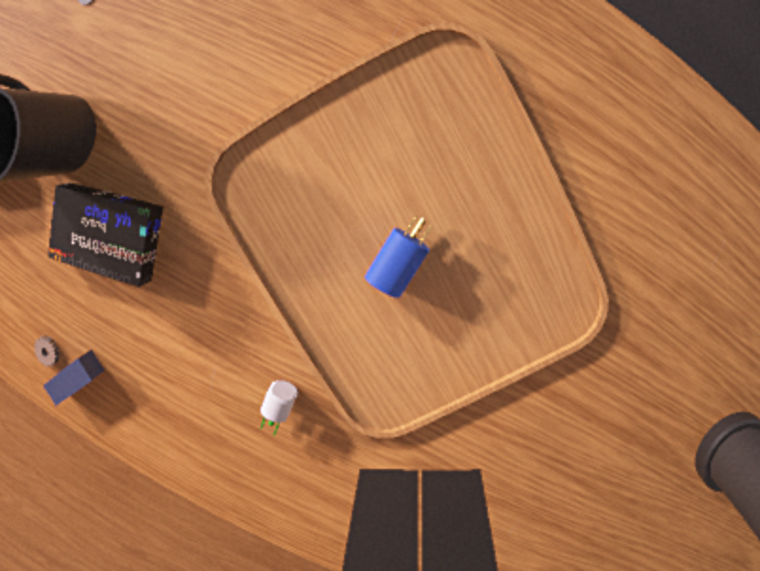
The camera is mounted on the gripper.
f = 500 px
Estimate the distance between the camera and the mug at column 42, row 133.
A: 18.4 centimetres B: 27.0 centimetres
B: 27.0 centimetres
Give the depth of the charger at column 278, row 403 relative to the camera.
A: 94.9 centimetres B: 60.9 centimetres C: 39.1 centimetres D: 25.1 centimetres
C: 39.1 centimetres
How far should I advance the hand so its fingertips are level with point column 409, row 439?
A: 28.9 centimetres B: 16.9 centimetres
A: 28.9 centimetres
